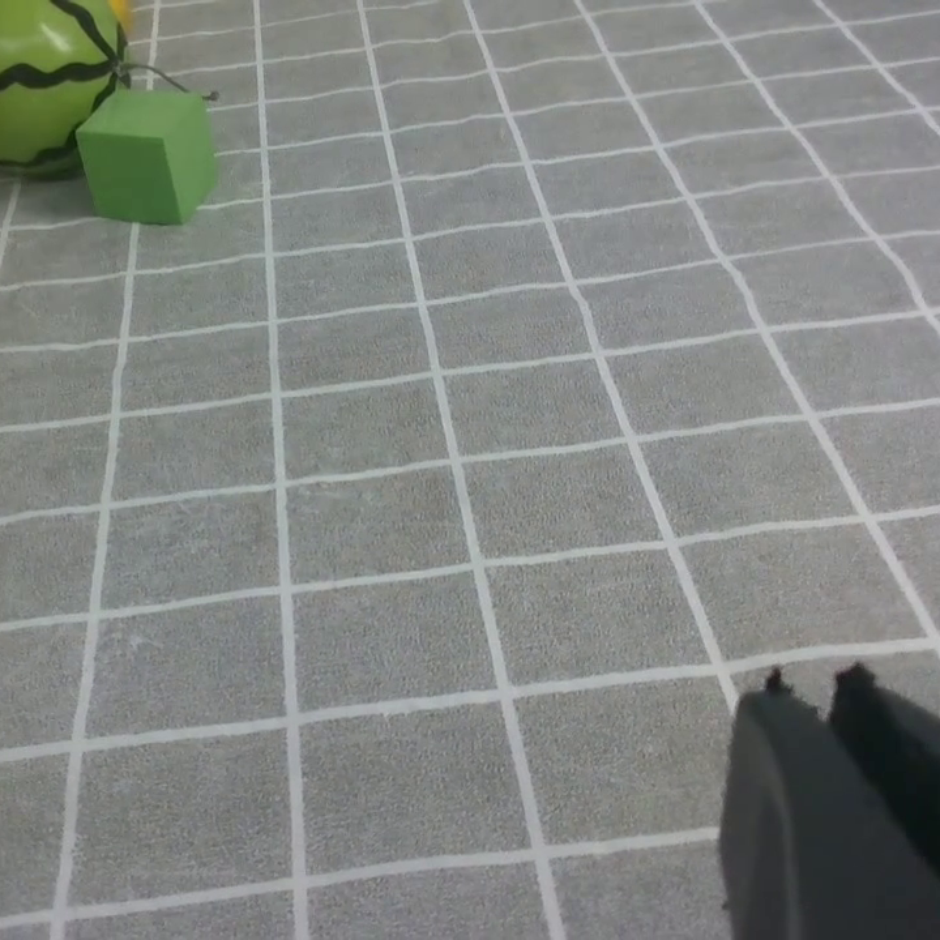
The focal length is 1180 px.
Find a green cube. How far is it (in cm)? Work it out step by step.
Pixel: (144, 135)
Edge pixels: (81, 156), (214, 156)
Apparent size = 214 - 81 = 133 px
Real size ≈ 4.8 cm
Depth = focal length · real size / apparent size = 1180 · 4.8 / 133 = 42.6 cm
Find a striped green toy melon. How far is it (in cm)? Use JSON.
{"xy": [22, 56], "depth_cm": 41.2}
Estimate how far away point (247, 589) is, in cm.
29.7
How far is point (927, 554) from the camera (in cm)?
28.2
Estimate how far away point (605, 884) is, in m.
0.231
